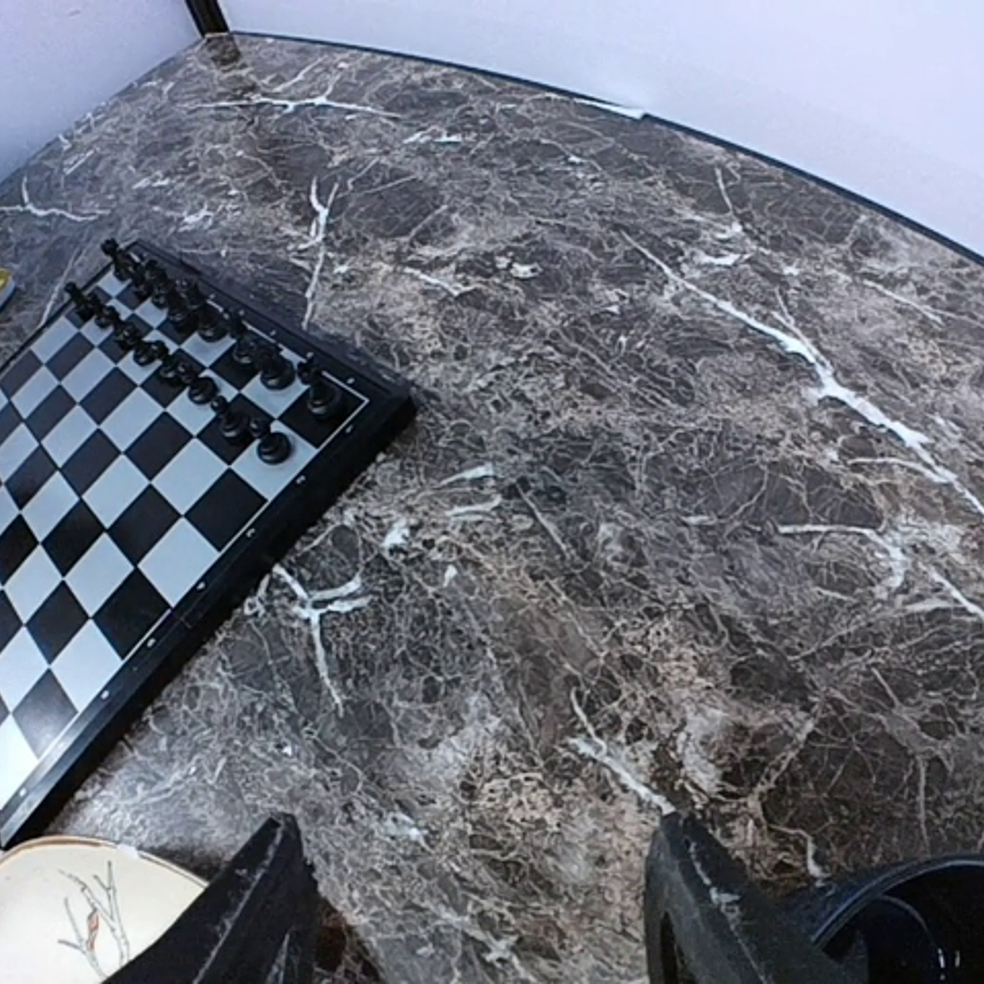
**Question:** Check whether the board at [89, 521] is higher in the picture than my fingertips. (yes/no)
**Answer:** yes

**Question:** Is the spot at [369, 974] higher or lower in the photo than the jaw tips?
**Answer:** lower

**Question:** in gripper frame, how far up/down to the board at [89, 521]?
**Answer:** 5.9 cm down

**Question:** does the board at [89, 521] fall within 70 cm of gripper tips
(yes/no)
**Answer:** yes

